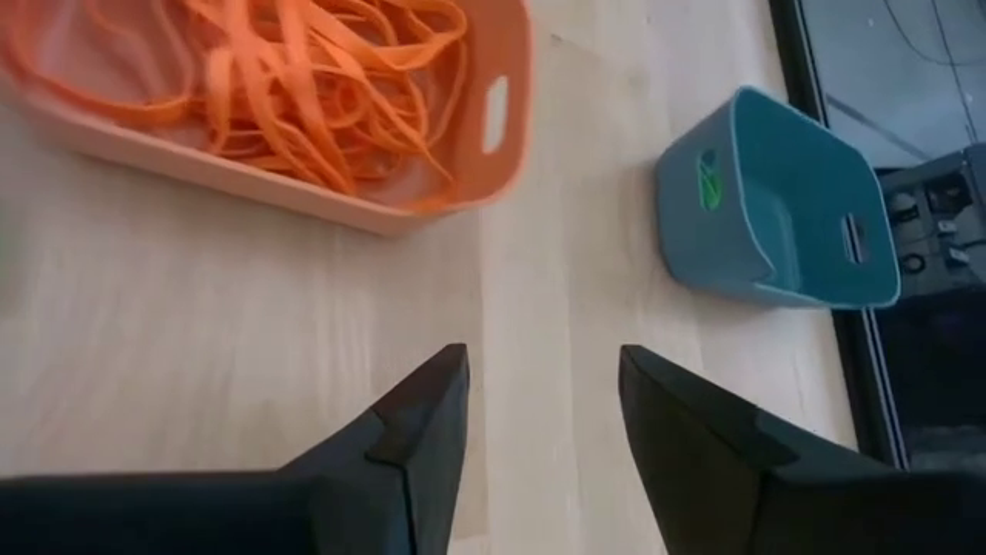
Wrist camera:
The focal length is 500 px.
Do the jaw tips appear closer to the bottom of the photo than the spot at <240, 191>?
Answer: yes
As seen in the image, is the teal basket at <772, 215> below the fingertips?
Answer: no
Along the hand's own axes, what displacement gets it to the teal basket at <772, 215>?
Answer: right by 7.1 inches, then down by 0.9 inches, then forward by 9.7 inches
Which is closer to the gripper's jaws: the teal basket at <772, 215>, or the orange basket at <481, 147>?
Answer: the orange basket
